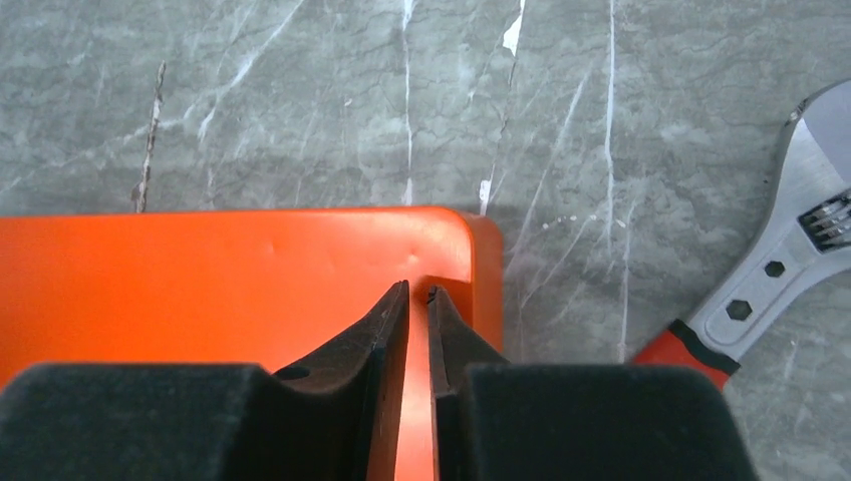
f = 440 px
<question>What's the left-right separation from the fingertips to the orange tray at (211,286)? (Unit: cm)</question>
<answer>About 8.9 cm to the left.</answer>
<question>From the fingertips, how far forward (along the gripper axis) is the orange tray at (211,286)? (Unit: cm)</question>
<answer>2.1 cm from the fingertips.</answer>
